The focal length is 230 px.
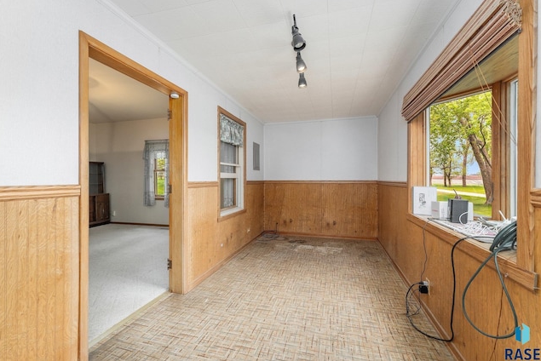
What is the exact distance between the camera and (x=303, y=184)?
5071 millimetres

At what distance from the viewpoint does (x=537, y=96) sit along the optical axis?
0.98 m

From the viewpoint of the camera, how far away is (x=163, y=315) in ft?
6.81

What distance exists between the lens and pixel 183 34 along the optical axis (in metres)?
2.02

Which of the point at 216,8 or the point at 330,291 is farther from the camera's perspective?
the point at 330,291

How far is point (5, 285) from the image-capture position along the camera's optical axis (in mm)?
1128

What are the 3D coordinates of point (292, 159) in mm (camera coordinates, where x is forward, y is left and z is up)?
(5148, -492, 462)

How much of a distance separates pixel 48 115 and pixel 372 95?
144 inches

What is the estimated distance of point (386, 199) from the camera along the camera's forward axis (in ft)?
12.4

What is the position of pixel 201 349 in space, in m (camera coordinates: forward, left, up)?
(1.67, 0.49, -1.21)

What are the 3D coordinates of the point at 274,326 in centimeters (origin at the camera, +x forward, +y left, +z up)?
(193, -4, -121)

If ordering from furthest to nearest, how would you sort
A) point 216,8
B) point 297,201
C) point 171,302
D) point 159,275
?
point 297,201
point 159,275
point 171,302
point 216,8

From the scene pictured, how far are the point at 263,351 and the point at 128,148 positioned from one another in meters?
6.07

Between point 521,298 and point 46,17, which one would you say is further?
point 46,17

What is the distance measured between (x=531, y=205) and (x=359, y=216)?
152 inches

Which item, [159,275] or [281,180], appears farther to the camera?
[281,180]

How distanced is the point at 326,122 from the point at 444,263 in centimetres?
368

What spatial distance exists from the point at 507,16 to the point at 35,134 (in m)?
2.44

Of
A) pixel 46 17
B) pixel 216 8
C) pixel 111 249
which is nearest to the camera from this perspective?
pixel 46 17

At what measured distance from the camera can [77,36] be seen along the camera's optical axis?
1.46 meters

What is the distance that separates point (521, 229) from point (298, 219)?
4.10m

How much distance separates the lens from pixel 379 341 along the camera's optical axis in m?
1.73

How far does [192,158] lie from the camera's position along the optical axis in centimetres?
262
